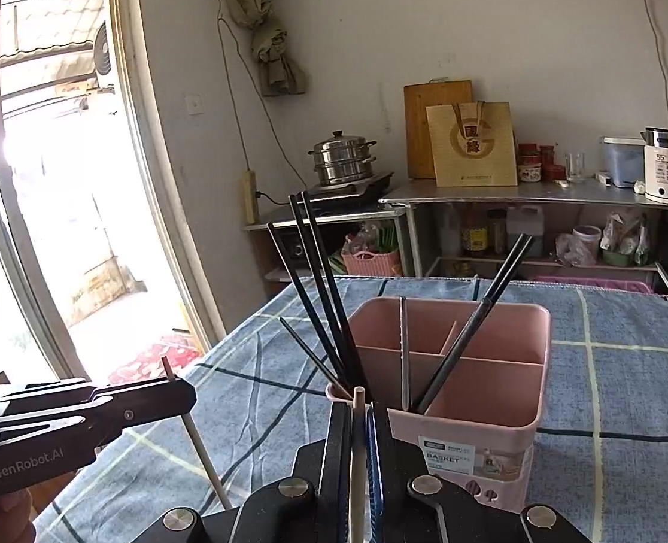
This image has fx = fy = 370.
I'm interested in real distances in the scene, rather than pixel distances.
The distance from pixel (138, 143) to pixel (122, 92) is 24.8 centimetres.
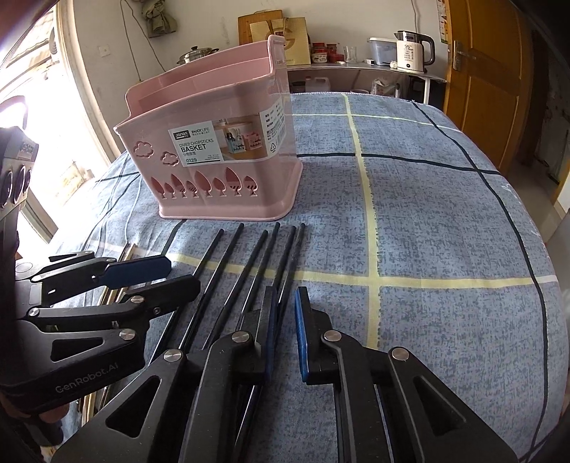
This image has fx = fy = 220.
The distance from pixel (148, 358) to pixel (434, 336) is 18.1 centimetres.
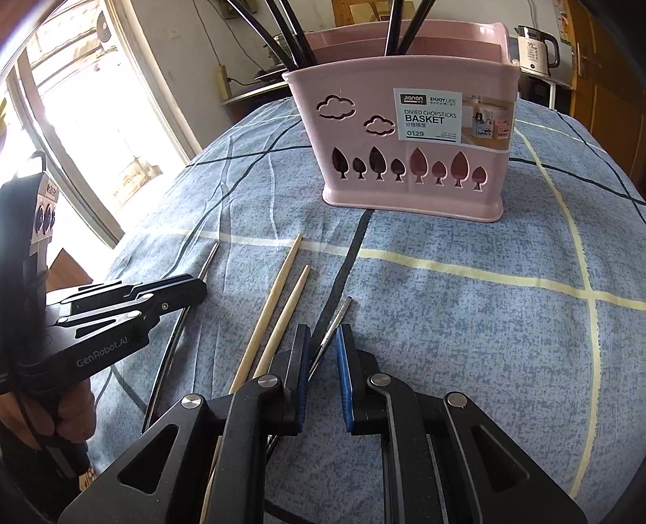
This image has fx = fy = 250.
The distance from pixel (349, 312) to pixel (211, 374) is 9.0 centimetres.
